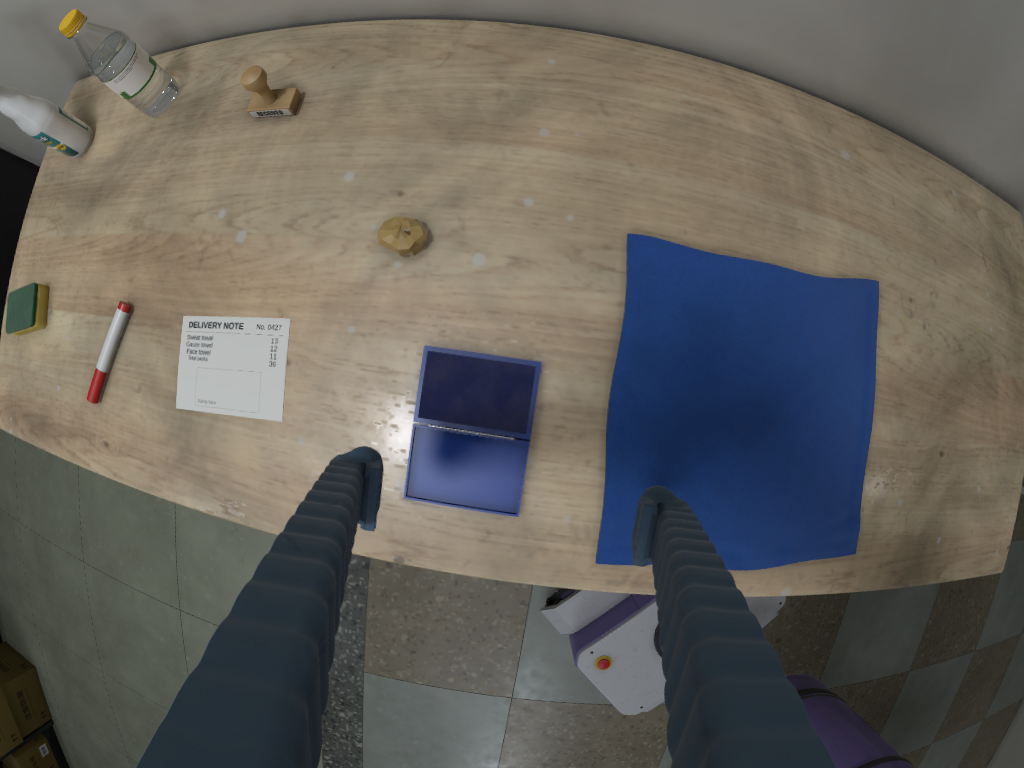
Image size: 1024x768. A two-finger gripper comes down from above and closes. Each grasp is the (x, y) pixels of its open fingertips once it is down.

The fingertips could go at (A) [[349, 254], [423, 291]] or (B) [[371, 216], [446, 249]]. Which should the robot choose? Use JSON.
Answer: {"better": "B", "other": "misses"}

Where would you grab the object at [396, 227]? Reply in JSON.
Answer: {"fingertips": [[399, 267], [408, 213]]}

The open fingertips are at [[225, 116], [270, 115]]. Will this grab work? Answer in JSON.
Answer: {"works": false, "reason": "misses"}

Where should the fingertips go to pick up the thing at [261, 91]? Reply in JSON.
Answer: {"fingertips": [[238, 97], [286, 75]]}

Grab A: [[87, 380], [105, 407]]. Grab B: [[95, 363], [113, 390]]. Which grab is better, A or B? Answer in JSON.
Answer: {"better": "B", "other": "off_balance"}

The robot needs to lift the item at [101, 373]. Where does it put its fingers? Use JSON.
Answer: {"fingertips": [[101, 340], [124, 364]]}

